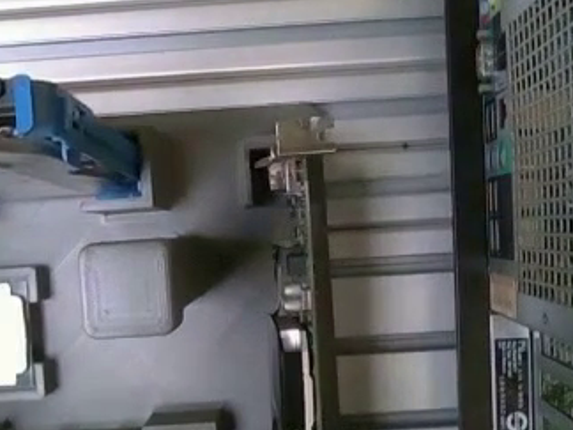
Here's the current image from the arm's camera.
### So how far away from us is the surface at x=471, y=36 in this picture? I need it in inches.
13.1

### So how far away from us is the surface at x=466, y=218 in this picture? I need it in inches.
13.1

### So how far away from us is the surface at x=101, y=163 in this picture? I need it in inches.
10.2

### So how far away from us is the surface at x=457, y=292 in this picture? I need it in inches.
13.1

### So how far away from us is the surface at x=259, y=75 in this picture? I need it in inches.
13.9

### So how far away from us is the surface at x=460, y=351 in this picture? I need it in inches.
13.1

